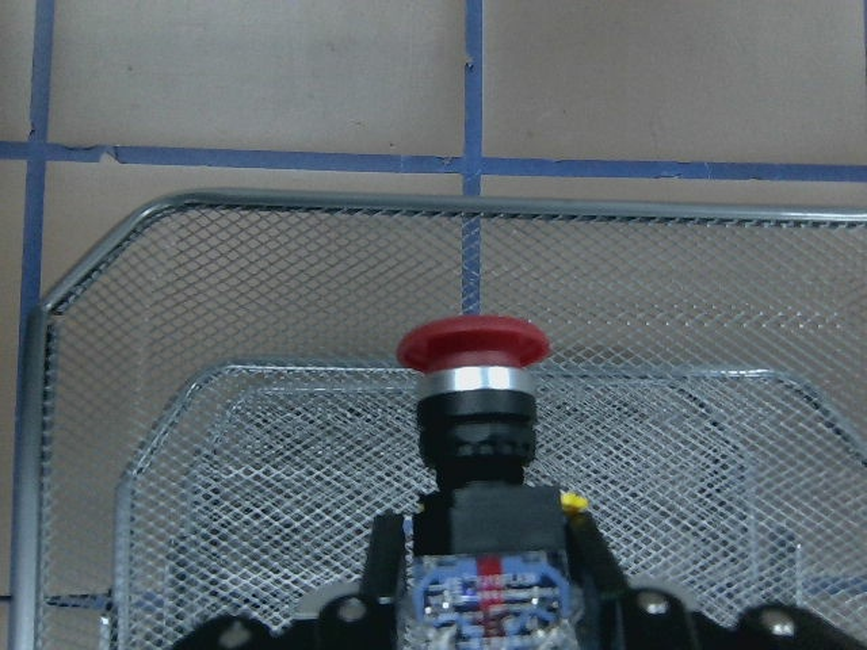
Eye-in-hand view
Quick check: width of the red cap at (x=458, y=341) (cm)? 1.3 cm
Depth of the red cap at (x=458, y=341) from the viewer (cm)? 16.5 cm
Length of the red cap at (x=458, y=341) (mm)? 40 mm
